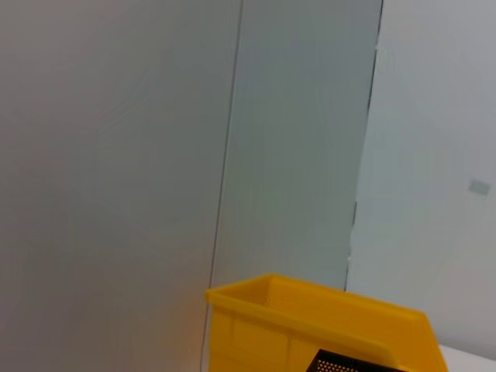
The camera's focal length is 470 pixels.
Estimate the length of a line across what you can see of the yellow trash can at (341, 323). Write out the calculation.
Real span ≈ 22.1 cm
Endpoints: (211, 323), (428, 323)
Span in the image = 428 - 211 = 217 px
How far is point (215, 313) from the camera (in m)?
0.471
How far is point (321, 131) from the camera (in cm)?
74.3
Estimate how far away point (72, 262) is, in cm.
40.5
